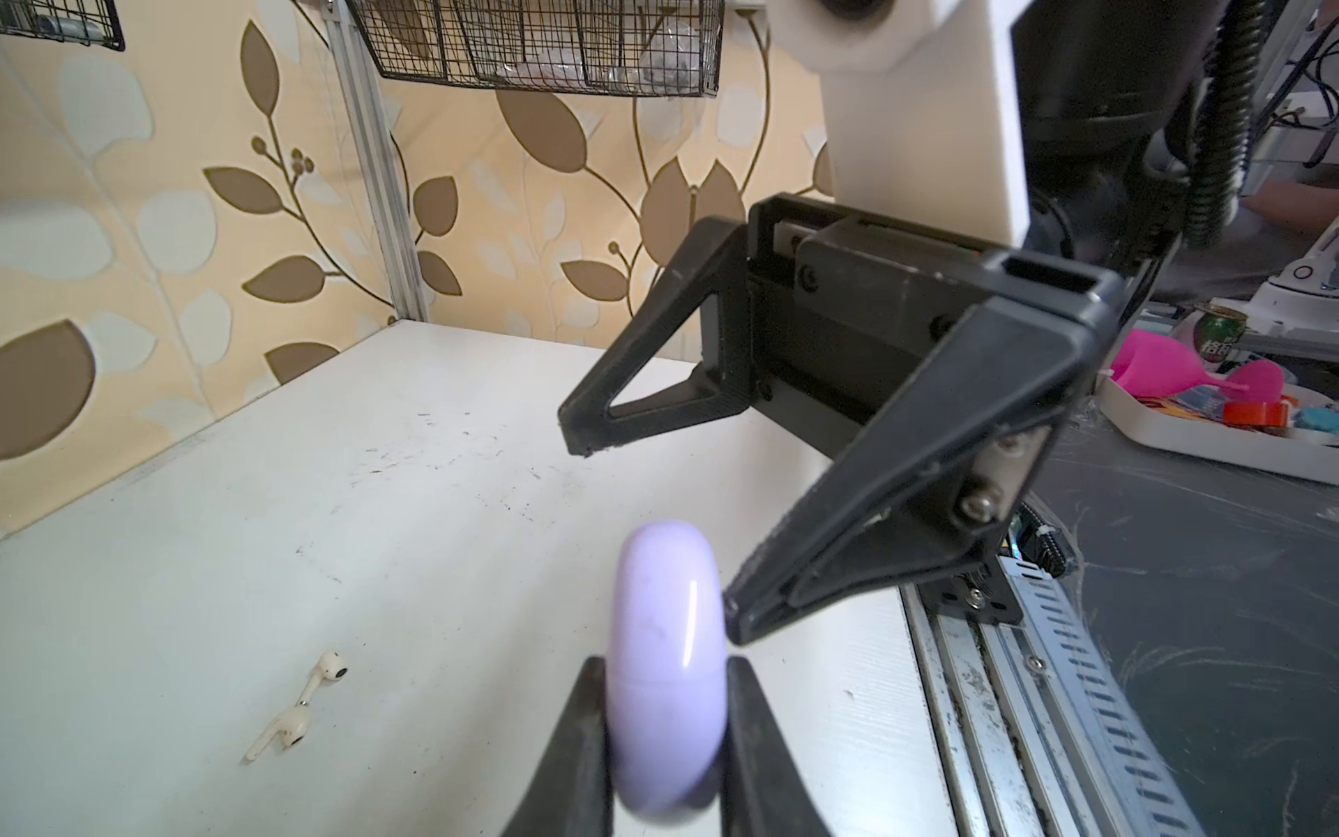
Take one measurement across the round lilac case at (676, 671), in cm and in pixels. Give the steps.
Real size ≈ 1.9 cm
Edges: (607, 670), (724, 672)
Size in the image = sqrt((724 - 607)^2 + (672 - 670)^2) = 117 px
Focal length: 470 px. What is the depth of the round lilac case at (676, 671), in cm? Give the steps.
Distance from the camera = focal length * real size / size in the image = 470 * 1.9 / 117 = 7.6 cm
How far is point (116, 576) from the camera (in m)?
0.349
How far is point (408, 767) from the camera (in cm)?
26.0
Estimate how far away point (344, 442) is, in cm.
49.1
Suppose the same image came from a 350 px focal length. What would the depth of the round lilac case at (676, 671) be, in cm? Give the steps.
Distance from the camera = focal length * real size / size in the image = 350 * 1.9 / 117 = 5.7 cm
